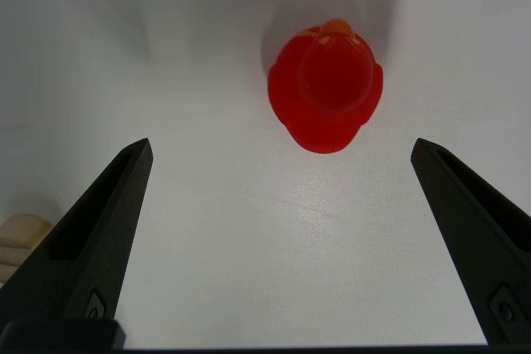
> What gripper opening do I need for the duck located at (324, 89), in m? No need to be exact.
0.05 meters
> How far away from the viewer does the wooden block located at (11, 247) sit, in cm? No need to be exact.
17 centimeters
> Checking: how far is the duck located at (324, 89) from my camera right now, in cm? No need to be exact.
12 centimeters
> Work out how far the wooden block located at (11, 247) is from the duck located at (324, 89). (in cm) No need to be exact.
17 centimeters
